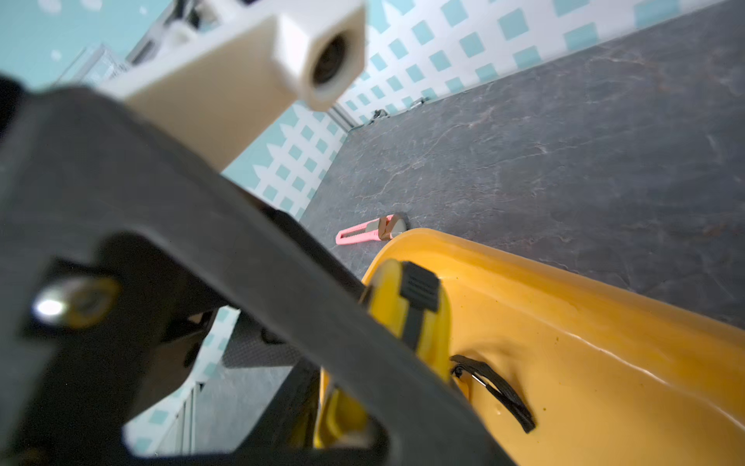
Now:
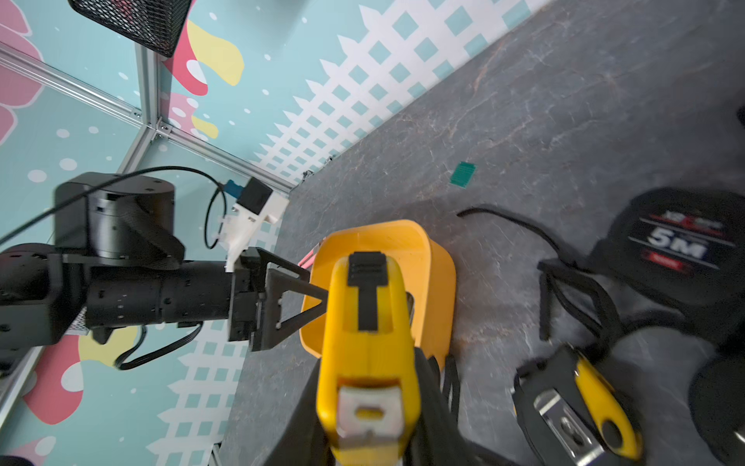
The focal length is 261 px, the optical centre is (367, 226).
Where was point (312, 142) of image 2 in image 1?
[406, 68]
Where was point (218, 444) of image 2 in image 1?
[200, 384]
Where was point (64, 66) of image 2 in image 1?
out of view
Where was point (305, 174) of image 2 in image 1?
[377, 113]
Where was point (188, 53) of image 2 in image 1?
out of view
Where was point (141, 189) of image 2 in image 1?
moved
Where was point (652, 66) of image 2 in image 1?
out of view
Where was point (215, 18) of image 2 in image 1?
out of view
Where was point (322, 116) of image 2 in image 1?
[441, 27]
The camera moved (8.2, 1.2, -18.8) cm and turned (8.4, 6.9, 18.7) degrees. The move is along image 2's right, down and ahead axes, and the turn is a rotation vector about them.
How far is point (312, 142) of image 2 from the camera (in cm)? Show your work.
In image 1: (406, 68)
Lens distortion: small, but non-square pixels can throw off triangulation
Depth by eye ≈ 70.8 cm
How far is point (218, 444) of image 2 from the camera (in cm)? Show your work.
In image 1: (200, 384)
Lens distortion: small, but non-square pixels can throw off triangulation
Depth by eye ≈ 70.2 cm
